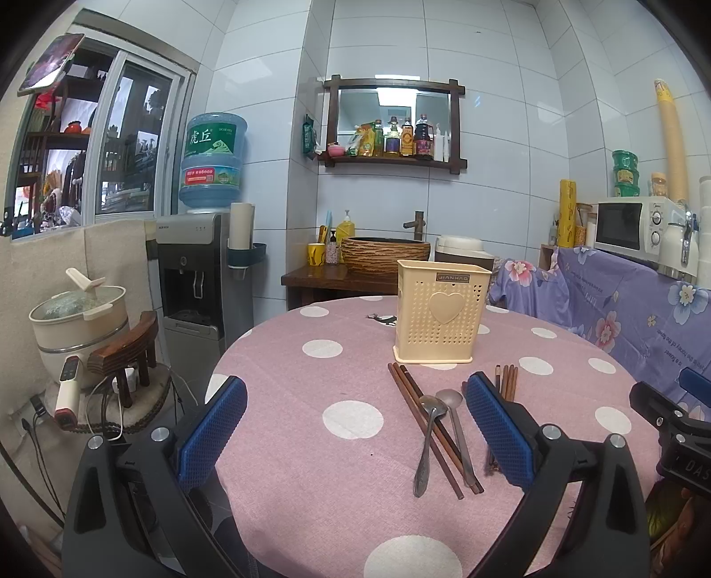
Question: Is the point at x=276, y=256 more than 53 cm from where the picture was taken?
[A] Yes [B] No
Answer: A

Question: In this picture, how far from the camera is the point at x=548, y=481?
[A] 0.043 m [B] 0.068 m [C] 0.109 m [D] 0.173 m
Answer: A

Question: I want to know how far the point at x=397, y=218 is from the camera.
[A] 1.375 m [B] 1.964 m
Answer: A

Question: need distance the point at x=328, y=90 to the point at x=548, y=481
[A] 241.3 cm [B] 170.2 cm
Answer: B

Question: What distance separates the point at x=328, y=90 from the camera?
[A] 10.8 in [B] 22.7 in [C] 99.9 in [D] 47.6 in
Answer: D

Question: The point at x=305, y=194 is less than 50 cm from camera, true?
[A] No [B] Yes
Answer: A

